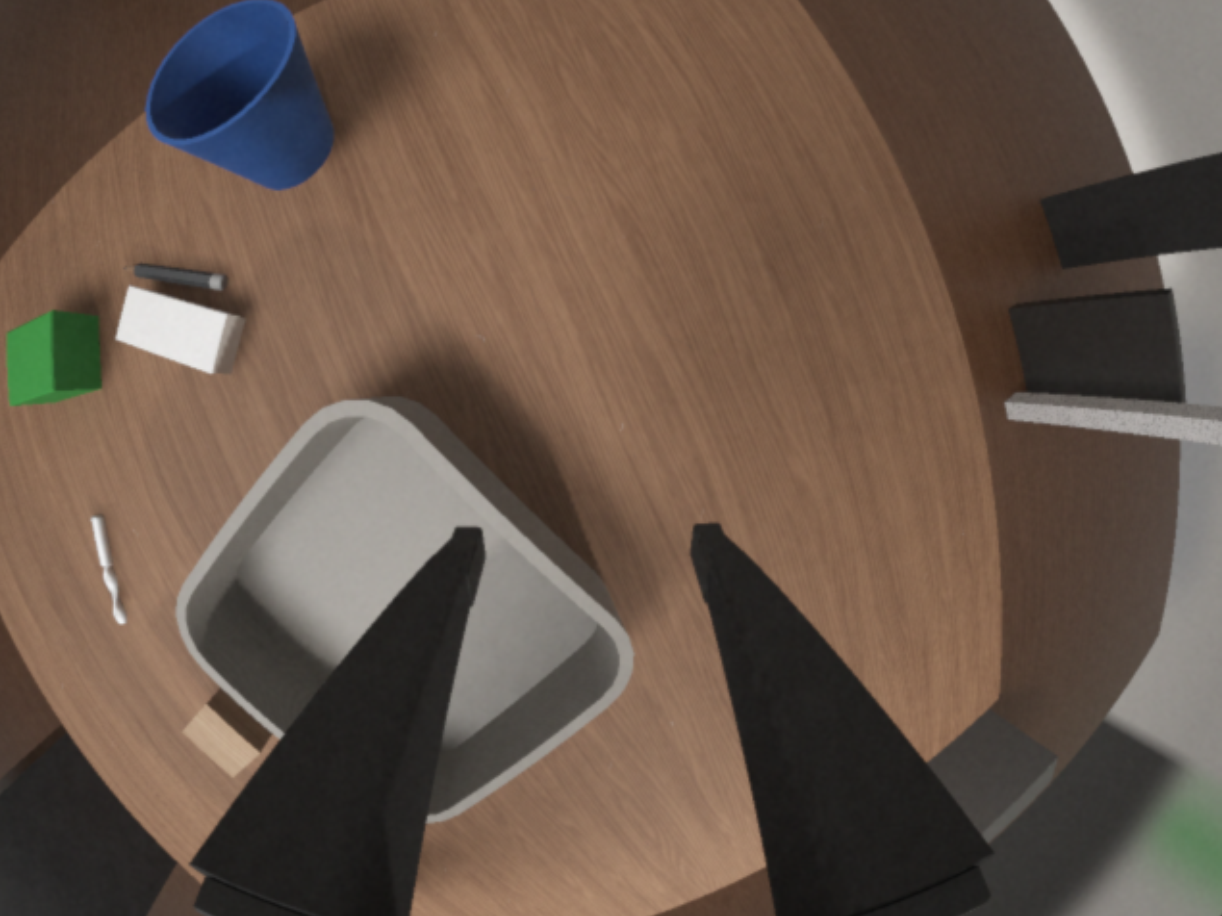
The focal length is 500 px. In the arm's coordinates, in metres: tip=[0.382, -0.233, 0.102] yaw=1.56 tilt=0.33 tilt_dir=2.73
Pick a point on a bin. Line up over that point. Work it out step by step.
Bin: at (362, 562)
Where the gripper would land: (549, 455)
Offset right in the picture ≈ -0.114 m
Offset up in the picture ≈ -0.061 m
Picture right, in the arm's axes = (cos(yaw), sin(yaw)) = (cos(1.56), sin(1.56)) = (0.011, 1.000)
Picture up, in the arm's axes = (-sin(yaw), cos(yaw)) = (-1.000, 0.011)
Move = offset right * picture right + offset up * picture up = -0.114 * (0.011, 1.000) + (-0.061) * (-1.000, 0.011) = (0.060, -0.115) m
New position = tip + move = (0.382, -0.233) + (0.060, -0.115) = (0.442, -0.348) m
Length of the move = sqrt(0.060^2 + (-0.115)^2) = 0.130 m
Lined up to begin with (within 0.02 m)? 0.130 >= 0.02, so no
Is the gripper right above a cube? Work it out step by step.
Cube: at (228, 734)
Where the gripper would land: (549, 455)
Offset right in the picture ≈ -0.222 m
Offset up in the picture ≈ -0.173 m
Picture right, in the arm's axes = (cos(yaw), sin(yaw)) = (cos(1.56), sin(1.56)) = (0.011, 1.000)
Picture up, in the arm's axes = (-sin(yaw), cos(yaw)) = (-1.000, 0.011)
Move = offset right * picture right + offset up * picture up = -0.222 * (0.011, 1.000) + (-0.173) * (-1.000, 0.011) = (0.171, -0.224) m
New position = tip + move = (0.382, -0.233) + (0.171, -0.224) = (0.553, -0.457) m
Length of the move = sqrt(0.171^2 + (-0.224)^2) = 0.282 m
Lined up (within 0.02 m)? 0.282 >= 0.02, so no
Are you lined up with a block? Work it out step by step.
Block: at (181, 330)
Where the gripper would land: (549, 455)
Offset right in the picture ≈ -0.220 m
Offset up in the picture ≈ 0.083 m
Picture right, in the arm's axes = (cos(yaw), sin(yaw)) = (cos(1.56), sin(1.56)) = (0.011, 1.000)
Picture up, in the arm's axes = (-sin(yaw), cos(yaw)) = (-1.000, 0.011)
Move = offset right * picture right + offset up * picture up = -0.220 * (0.011, 1.000) + 0.083 * (-1.000, 0.011) = (-0.085, -0.219) m
New position = tip + move = (0.382, -0.233) + (-0.085, -0.219) = (0.297, -0.452) m
Length of the move = sqrt((-0.085)^2 + (-0.219)^2) = 0.235 m
Lined up (within 0.02 m)? 0.235 >= 0.02, so no
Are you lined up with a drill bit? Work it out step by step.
Drill bit: at (108, 564)
Where the gripper would land: (549, 455)
Offset right in the picture ≈ -0.334 m
Offset up in the picture ≈ -0.074 m
Picture right, in the arm's axes = (cos(yaw), sin(yaw)) = (cos(1.56), sin(1.56)) = (0.011, 1.000)
Picture up, in the arm's axes = (-sin(yaw), cos(yaw)) = (-1.000, 0.011)
Move = offset right * picture right + offset up * picture up = -0.334 * (0.011, 1.000) + (-0.074) * (-1.000, 0.011) = (0.070, -0.335) m
New position = tip + move = (0.382, -0.233) + (0.070, -0.335) = (0.452, -0.568) m
Length of the move = sqrt(0.070^2 + (-0.335)^2) = 0.342 m
Lined up (within 0.02 m)? 0.342 >= 0.02, so no
